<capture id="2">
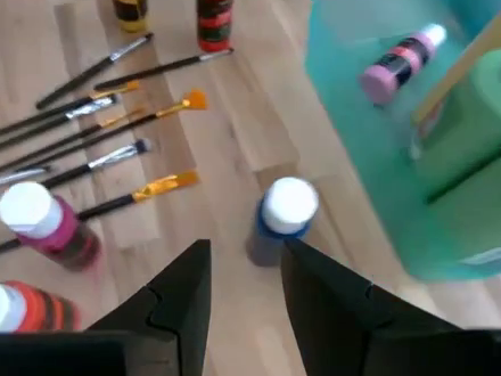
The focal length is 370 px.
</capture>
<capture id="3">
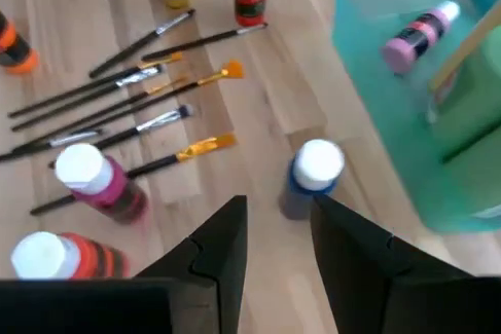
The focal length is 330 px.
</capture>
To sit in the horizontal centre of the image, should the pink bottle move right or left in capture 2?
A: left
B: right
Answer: B: right
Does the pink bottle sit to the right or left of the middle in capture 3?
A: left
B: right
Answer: A: left
